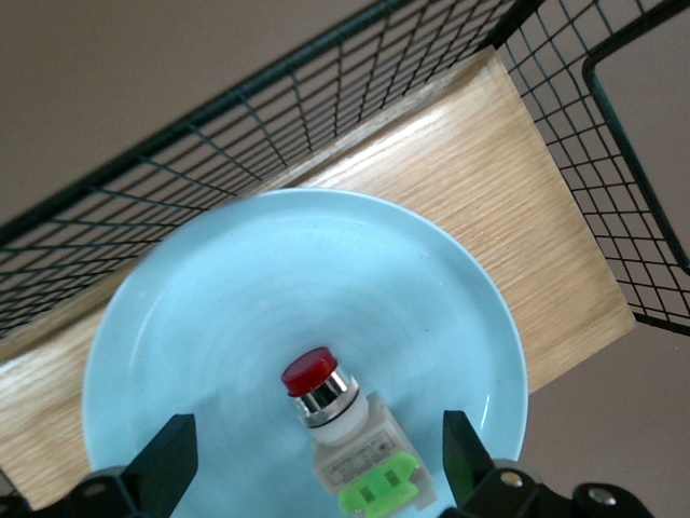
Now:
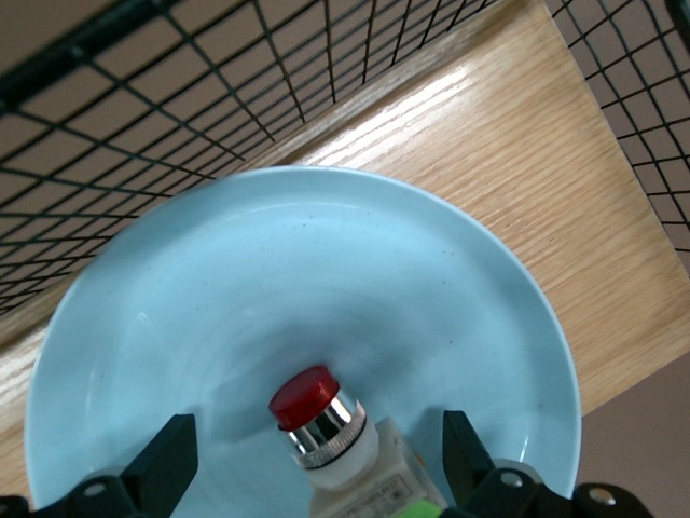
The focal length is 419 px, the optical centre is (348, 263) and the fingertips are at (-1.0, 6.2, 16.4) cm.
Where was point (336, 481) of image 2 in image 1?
[334, 437]
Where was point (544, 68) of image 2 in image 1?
[502, 113]
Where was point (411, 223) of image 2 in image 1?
[395, 234]
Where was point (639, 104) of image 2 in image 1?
[573, 144]
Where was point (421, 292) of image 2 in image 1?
[403, 290]
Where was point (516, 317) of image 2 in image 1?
[478, 311]
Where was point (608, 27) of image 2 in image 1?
[547, 86]
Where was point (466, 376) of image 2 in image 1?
[438, 357]
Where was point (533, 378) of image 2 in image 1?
[491, 359]
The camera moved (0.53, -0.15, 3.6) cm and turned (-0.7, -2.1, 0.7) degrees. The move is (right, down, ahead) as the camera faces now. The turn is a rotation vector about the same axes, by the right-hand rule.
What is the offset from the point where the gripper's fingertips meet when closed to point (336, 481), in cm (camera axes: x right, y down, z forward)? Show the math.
In image 1: (334, 437)
Lens distortion: small
Corrected for the turn = (334, 437) rotated by (0.7, 2.1, -0.7) degrees = (351, 431)
Parallax in y = 431 - 481 = -50 px
Pixels from centre = 431 - 263 = 168 px
Depth = (focal length × move down - pixels from centre × move ahead) / parallax = (419 × (-0.15) - 168 × 3.6) / (-50) = (-62.85 - 604.8) / (-50) = -667.65 / (-50) = 13.4 cm
Right of the camera = (x - centre x) × depth / focal length = (336 - 348) × 13.4 / 419 = -0.4 cm
Down from the camera = (y - centre y) × depth / focal length = (481 - 263) × 13.4 / 419 = 7.0 cm
Offset = (right, down, depth) - fingertips = (-0.4, 7.0, 13.4) - (-1.0, 6.2, 16.4) = (0.6, 0.8, -3.0) cm
Between the fingers? maybe
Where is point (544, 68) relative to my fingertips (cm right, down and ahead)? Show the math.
In image 1: (502, 113)
Lens distortion: small
Corrected for the turn = (502, 113) rotated by (0.7, 2.1, -0.7) degrees = (519, 103)
Parallax in y = 103 - 68 = 35 px
Pixels from centre = 103 - 263 = -160 px
Depth = (focal length × move down - pixels from centre × move ahead) / parallax = (419 × (-0.15) - (-160) × 3.6) / 35 = (-62.85 - (-576)) / 35 = 513.15 / 35 = 14.7 cm
Right of the camera = (x - centre x) × depth / focal length = (544 - 348) × 14.7 / 419 = 6.9 cm
Down from the camera = (y - centre y) × depth / focal length = (68 - 263) × 14.7 / 419 = -6.8 cm
Offset = (right, down, depth) - fingertips = (6.9, -6.8, 14.7) - (-1.0, 6.2, 16.4) = (7.9, -13.0, -1.7) cm
Between the fingers? no
